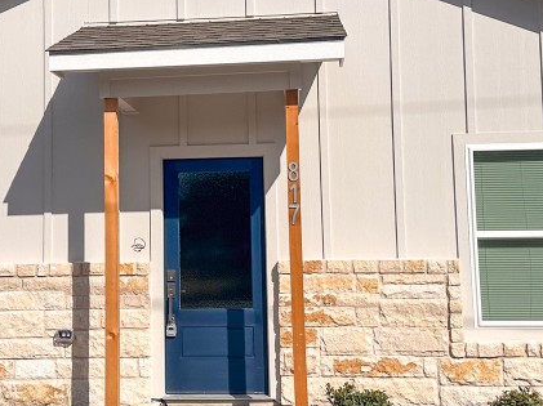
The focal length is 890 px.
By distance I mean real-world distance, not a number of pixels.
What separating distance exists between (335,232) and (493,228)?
1357mm

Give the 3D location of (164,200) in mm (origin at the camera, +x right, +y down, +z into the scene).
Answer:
(-986, -26, 8165)

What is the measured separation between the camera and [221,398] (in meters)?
8.15

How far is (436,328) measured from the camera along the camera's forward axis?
25.7ft

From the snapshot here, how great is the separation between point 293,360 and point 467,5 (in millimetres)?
3456

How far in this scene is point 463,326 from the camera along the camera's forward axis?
7896mm

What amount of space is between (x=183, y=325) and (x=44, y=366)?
1294 mm

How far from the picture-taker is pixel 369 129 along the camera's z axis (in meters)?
7.99

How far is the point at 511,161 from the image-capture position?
7987 mm

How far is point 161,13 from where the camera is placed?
820 centimetres

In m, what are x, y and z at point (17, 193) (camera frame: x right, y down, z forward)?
(-2.34, -0.08, 8.10)

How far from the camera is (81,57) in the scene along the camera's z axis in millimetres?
7201

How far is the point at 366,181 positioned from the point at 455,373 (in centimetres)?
178

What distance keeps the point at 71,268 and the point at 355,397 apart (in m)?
2.70

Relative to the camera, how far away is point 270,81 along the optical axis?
7.64m

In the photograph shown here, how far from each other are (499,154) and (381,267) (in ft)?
4.74

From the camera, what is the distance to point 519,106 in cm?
797

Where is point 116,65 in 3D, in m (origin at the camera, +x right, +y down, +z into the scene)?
(-1.27, -1.13, 7.19)
